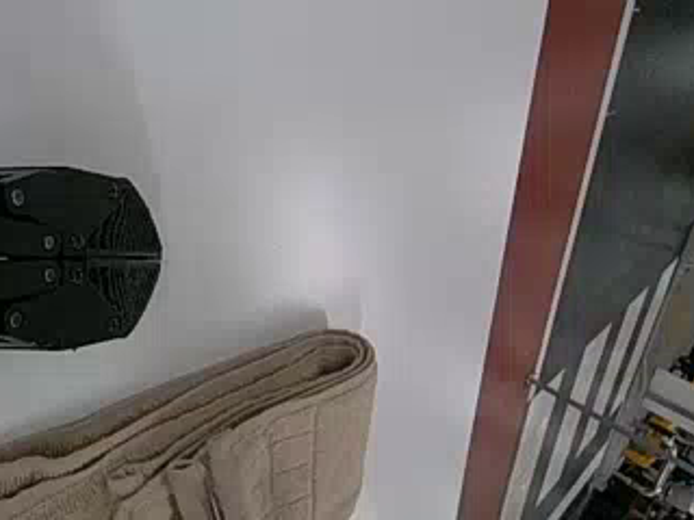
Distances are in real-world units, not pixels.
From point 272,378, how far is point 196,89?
17.0 centimetres

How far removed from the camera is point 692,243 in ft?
19.12

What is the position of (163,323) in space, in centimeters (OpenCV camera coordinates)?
(-9.8, 3.4, 24.5)

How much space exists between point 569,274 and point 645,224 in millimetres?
1524

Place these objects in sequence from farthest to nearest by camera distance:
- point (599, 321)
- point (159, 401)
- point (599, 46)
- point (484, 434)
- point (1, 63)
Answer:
1. point (599, 321)
2. point (484, 434)
3. point (599, 46)
4. point (159, 401)
5. point (1, 63)

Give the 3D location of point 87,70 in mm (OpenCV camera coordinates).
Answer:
(-103, -76, 179)

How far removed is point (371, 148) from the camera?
0.31 metres

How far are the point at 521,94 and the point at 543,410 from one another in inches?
165.68

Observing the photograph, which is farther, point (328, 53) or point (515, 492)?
point (515, 492)

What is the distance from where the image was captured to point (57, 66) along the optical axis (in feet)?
0.56

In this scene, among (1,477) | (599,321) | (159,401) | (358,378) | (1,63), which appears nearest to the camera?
(1,63)

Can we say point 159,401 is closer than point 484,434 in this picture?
Yes

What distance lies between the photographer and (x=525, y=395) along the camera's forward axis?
3.59 meters

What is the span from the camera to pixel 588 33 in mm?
2233

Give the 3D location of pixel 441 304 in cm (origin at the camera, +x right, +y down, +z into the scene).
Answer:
(8.6, 4.1, 44.2)

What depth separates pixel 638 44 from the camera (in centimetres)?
270.0

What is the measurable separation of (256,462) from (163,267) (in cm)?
12.9

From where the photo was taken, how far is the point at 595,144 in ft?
9.07

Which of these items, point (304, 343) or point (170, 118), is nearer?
point (170, 118)

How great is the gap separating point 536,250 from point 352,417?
263.3cm

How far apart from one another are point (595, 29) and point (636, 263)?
293.7 centimetres

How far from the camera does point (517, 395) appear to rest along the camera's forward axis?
3425 mm

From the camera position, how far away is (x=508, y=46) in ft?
1.19
